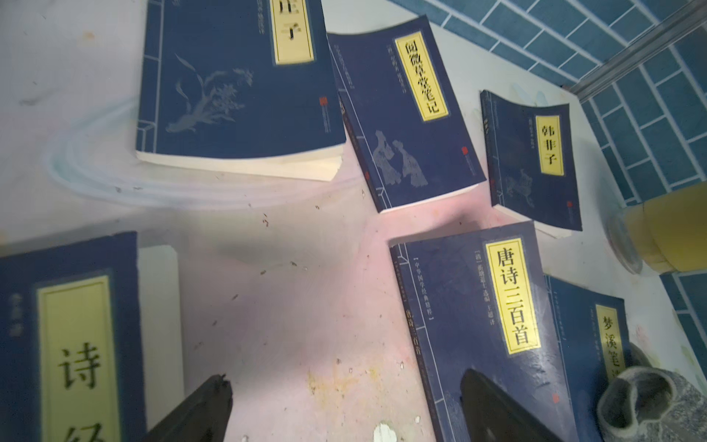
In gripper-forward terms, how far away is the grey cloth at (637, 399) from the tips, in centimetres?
8.6 centimetres
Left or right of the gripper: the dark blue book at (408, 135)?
right
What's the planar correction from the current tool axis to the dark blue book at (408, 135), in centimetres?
right 6.3 centimetres; up 6.0 centimetres
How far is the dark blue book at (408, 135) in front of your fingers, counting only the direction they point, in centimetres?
19.9 centimetres
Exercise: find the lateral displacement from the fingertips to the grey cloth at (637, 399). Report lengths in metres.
right 0.287 metres
